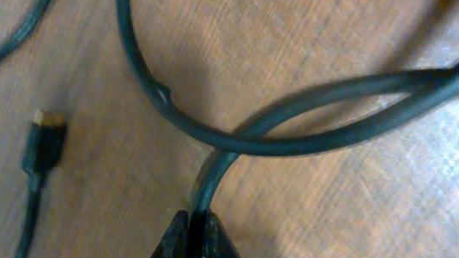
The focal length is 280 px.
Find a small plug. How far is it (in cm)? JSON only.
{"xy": [48, 129], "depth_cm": 12.0}
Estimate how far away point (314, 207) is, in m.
0.086
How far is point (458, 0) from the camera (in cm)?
7.1
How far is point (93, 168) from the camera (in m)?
0.119
